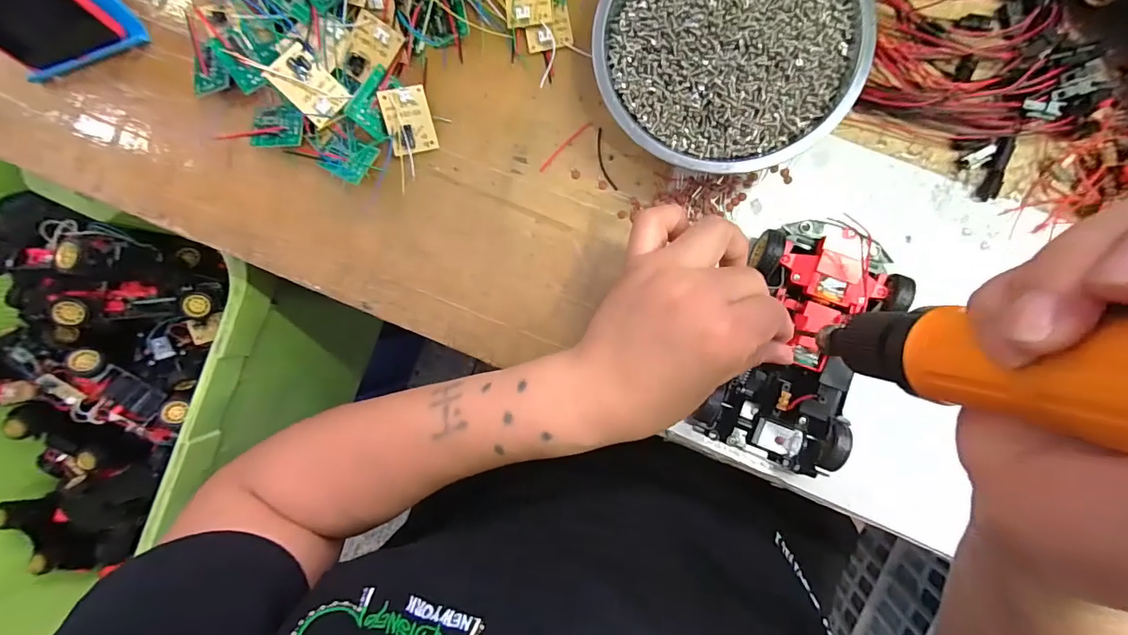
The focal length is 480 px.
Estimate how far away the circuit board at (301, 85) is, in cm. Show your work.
Edge pixels: (277, 57), (336, 115)
Actual span: about 5.2 cm
Span in pixels = sqrt((336 - 277)^2 + (115 - 57)^2) = 83 px
Depth = focal length * actual span / span in pixels = 480 * 5.2 / 83 = 30.1 cm
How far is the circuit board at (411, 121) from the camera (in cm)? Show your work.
Edge pixels: (398, 87), (417, 153)
Actual span: about 4.5 cm
Span in pixels = sqrt((417 - 398)^2 + (153 - 87)^2) = 69 px
Depth = focal length * actual span / span in pixels = 480 * 4.5 / 69 = 31.3 cm
